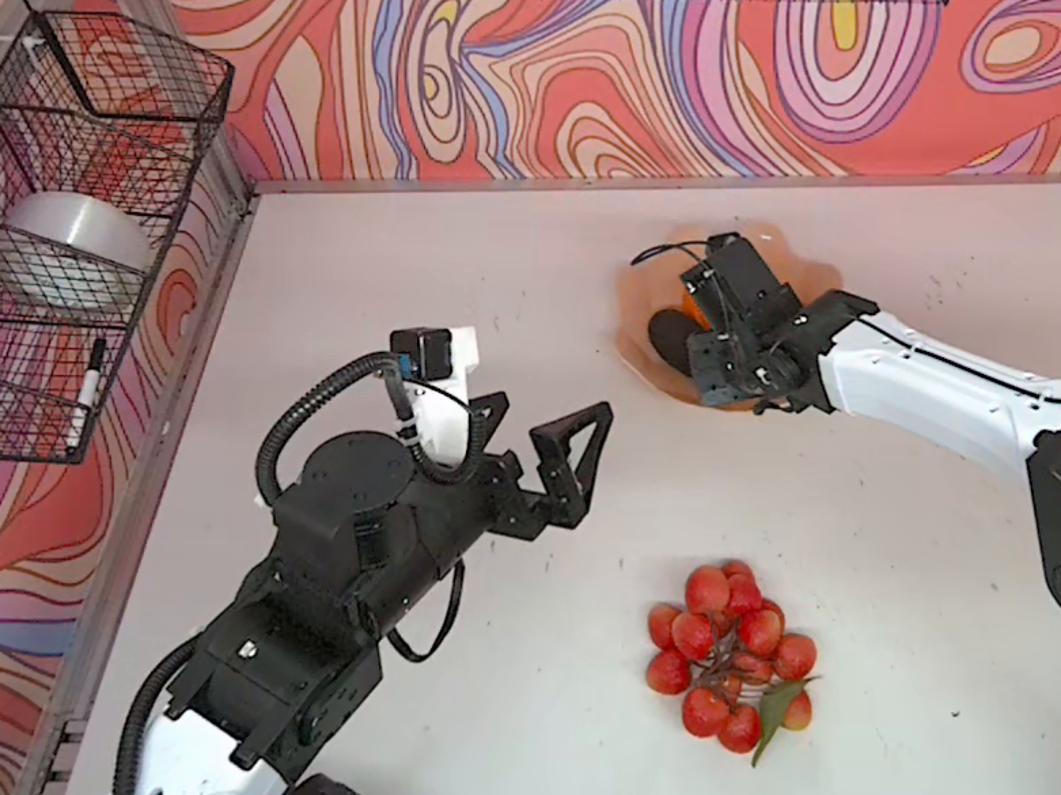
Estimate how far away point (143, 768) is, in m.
0.478
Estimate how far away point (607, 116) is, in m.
1.212
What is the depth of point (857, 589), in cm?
91.0
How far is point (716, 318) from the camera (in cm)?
78.3
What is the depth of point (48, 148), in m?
0.781
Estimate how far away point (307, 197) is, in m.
1.264
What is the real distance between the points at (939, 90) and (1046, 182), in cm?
21.7
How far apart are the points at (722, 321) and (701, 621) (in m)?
0.253
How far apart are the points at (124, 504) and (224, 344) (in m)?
0.189
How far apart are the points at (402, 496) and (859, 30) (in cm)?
80.1
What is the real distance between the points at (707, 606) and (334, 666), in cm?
37.3
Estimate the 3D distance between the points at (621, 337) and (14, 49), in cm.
58.5
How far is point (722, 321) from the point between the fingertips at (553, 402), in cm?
15.1
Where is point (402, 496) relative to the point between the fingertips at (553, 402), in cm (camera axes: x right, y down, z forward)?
-5.8, 2.6, -18.9
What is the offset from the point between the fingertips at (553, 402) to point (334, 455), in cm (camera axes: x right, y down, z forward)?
-9.6, 0.6, -18.1
